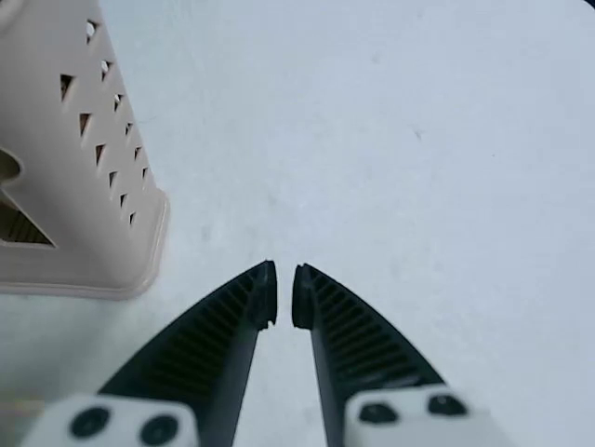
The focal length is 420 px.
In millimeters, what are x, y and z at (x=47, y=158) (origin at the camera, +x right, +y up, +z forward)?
(-75, 18, 131)

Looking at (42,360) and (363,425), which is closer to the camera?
(363,425)

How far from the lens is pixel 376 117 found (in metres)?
0.304

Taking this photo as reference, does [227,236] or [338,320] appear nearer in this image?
[338,320]

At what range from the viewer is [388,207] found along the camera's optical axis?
10.48 inches

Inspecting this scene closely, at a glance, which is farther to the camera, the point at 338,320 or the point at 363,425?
the point at 338,320

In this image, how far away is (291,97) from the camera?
30.9 cm

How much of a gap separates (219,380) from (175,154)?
0.699ft

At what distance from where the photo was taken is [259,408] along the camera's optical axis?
204 millimetres

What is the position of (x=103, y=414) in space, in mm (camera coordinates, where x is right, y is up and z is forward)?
(-33, -34, 74)

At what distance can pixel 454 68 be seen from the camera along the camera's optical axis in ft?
1.099

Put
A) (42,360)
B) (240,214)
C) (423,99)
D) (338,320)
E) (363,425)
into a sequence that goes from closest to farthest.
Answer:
(363,425) < (338,320) < (42,360) < (240,214) < (423,99)

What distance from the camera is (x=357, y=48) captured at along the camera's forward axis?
13.38 inches

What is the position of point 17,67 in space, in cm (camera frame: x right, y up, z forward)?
(-6.8, 3.7, 10.5)

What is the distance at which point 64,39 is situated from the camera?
123 mm

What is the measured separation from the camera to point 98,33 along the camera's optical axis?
0.483ft

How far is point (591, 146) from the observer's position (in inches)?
11.83

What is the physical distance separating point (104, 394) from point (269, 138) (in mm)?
226

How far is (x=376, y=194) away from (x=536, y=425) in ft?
0.488

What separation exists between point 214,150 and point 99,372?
0.483ft

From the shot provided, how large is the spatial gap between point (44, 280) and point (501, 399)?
0.780 feet

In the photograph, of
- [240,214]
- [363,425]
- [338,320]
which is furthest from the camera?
[240,214]

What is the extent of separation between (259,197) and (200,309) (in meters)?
0.157
